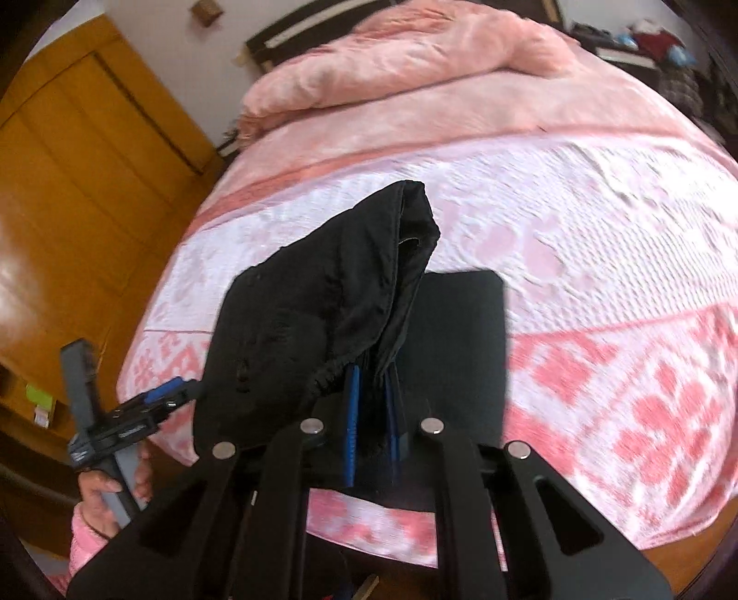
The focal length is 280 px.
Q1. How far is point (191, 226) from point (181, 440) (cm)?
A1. 82 centimetres

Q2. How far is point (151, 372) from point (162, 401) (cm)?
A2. 45 centimetres

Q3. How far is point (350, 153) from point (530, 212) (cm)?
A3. 42 centimetres

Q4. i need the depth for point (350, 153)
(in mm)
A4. 570 millimetres

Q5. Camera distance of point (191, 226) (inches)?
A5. 35 inches

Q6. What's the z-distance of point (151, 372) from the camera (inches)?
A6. 19 inches

